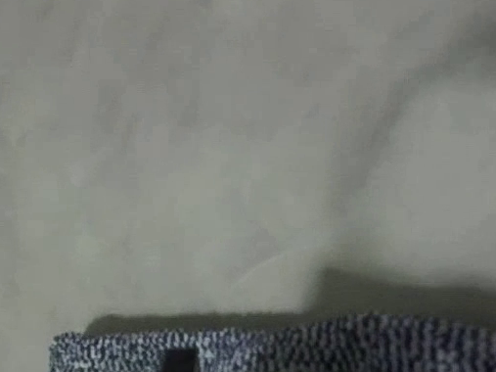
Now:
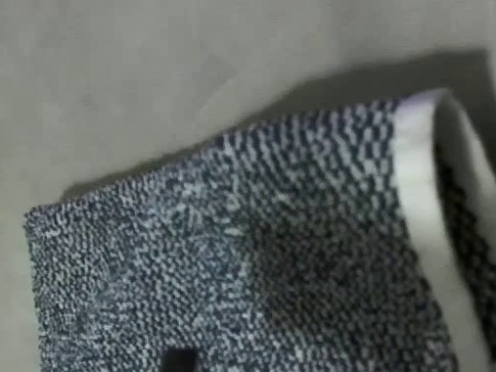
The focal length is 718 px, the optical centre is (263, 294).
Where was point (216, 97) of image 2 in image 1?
[259, 268]
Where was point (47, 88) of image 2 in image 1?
[87, 223]
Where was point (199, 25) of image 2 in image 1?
[254, 199]
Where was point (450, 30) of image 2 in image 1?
out of view
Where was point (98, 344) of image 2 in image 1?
out of view
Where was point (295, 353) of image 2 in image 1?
out of view
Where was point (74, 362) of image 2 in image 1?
out of view
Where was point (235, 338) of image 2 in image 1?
out of view
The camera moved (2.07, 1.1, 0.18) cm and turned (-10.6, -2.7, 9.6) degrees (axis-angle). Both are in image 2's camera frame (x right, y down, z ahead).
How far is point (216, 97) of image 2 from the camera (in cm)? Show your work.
Match in image 1: (259, 268)
Lens distortion: small
Without the rotation = (259, 268) rotated by (10.6, 2.7, -9.6) degrees = (277, 131)
Parallax in x = 277 − 216 = 61 px
Pixels from centre = 277 − 263 = 14 px
Depth = (focal length × move right − pixels from centre × move ahead) ÷ parallax = (718 × 2.07 − 14 × 0.18) ÷ 61 = (1486.26 − 2.52) ÷ 61 = 1483.74 ÷ 61 = 24.3 cm
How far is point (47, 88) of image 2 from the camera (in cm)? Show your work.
Match in image 1: (87, 223)
Lens distortion: small
Without the rotation = (87, 223) rotated by (10.6, 2.7, -9.6) degrees = (97, 116)
Parallax in x = 97 − 47 = 50 px
Pixels from centre = 97 − 263 = -166 px
Depth = (focal length × move right − pixels from centre × move ahead) ÷ parallax = (718 × 2.07 − (-166) × 0.18) ÷ 50 = (1486.26 − (-29.88)) ÷ 50 = 1516.14 ÷ 50 = 30.3 cm
